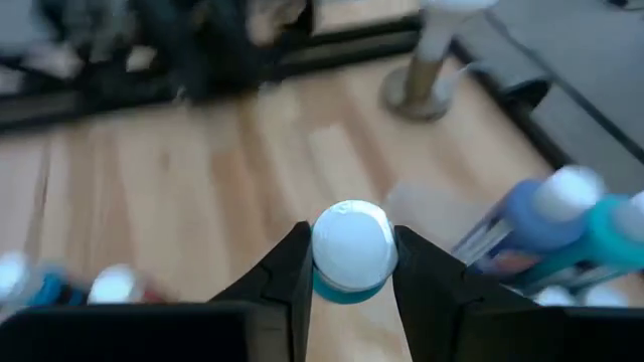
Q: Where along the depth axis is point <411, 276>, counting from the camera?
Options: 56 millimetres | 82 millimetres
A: 82 millimetres
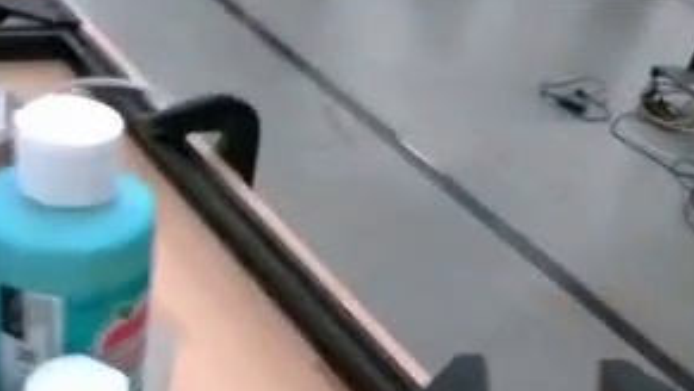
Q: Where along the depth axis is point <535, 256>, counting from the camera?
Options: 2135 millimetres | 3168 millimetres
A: 2135 millimetres
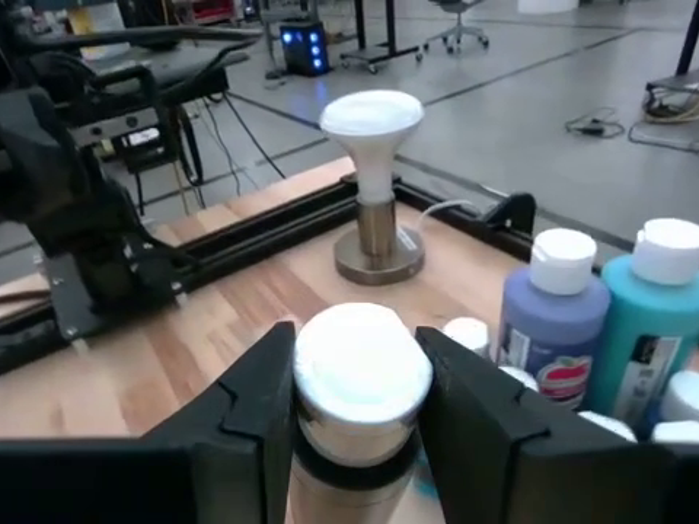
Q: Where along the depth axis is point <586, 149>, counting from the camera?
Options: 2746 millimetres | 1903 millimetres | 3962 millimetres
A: 2746 millimetres
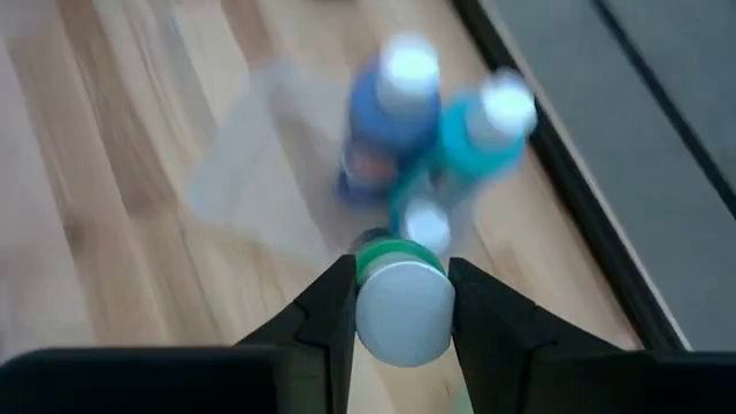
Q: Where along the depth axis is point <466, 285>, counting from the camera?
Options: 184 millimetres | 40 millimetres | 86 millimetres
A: 86 millimetres
